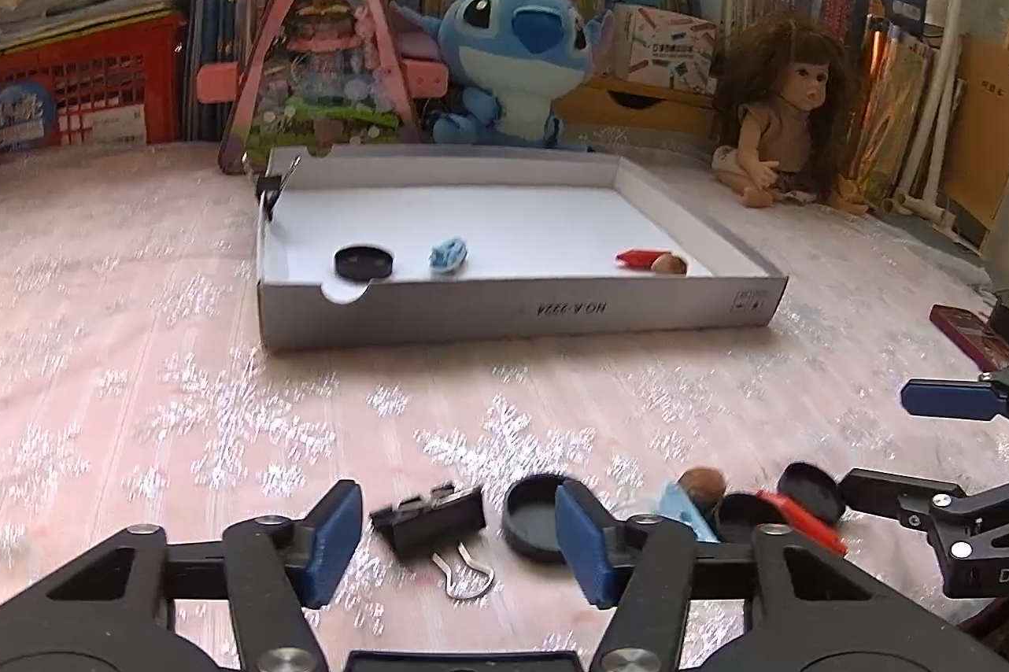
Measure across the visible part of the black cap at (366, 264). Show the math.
True size ≈ 3.4 cm
Edge pixels: (334, 264), (393, 264)
Apparent size = 393 - 334 = 59 px
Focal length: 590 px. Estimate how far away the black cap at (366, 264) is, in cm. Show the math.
Distance = focal length * true size / apparent size = 590 * 3.4 / 59 = 34.0 cm
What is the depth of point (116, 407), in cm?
21.6
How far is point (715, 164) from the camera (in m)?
0.616
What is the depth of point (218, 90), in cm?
46.5
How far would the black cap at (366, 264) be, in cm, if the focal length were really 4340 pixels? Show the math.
Distance = focal length * true size / apparent size = 4340 * 3.4 / 59 = 250.1 cm
